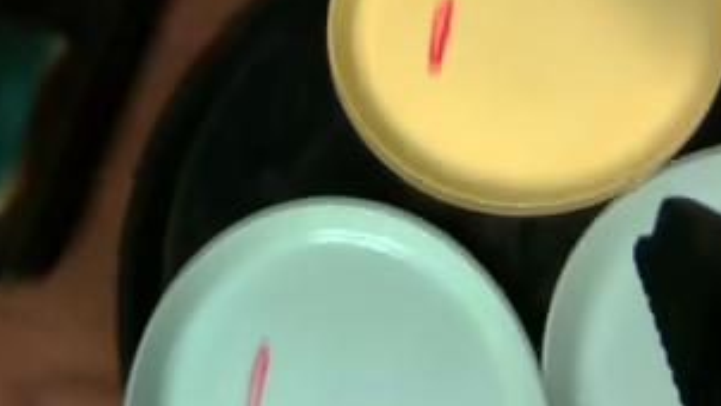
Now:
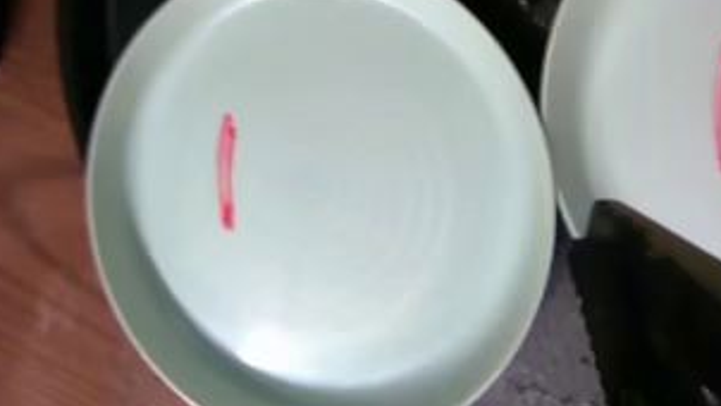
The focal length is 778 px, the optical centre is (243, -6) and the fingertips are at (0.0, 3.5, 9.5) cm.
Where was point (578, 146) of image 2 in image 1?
out of view
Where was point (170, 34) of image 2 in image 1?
[224, 263]
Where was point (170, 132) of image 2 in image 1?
[209, 354]
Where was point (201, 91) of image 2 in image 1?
[243, 319]
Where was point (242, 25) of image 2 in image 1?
[286, 264]
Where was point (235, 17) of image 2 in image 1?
[280, 257]
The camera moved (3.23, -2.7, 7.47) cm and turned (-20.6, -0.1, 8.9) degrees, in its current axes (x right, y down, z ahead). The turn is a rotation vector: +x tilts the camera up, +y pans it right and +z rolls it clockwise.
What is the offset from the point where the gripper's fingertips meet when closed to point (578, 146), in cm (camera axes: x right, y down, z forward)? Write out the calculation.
Match in image 1: out of view, so can't triangulate
Estimated depth: about 26.7 cm
Right of the camera = (x - centre x) * depth / focal length = (578 - 243) * 26.7 / 778 = 11.5 cm
Down from the camera = (y - centre y) * depth / focal length = (146 - (-6)) * 26.7 / 778 = 5.2 cm
Offset = (right, down, depth) - fingertips = (11.5, 5.2, 26.7) - (0.0, 3.5, 9.5) = (11.5, 1.7, 17.2) cm
Between the fingers? no
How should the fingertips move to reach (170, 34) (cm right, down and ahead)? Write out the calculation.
Match in image 1: (224, 263)
Lens distortion: small
Without the rotation = (224, 263) rotated by (20.6, 0.1, -8.9) degrees = (245, -26)
Parallax in x = 245 - 170 = 75 px
Pixels from centre = 245 - 243 = 2 px
Depth = (focal length * move right - pixels from centre * move ahead) / parallax = (778 * 3.23 - 2 * 7.47) / 75 = (2512.94 - 14.94) / 75 = 2498 / 75 = 33.3 cm
Right of the camera = (x - centre x) * depth / focal length = (170 - 243) * 33.3 / 778 = -3.1 cm
Down from the camera = (y - centre y) * depth / focal length = (34 - (-6)) * 33.3 / 778 = 1.7 cm
Offset = (right, down, depth) - fingertips = (-3.1, 1.7, 33.3) - (0.0, 3.5, 9.5) = (-3.1, -1.8, 23.8) cm
Between the fingers? no
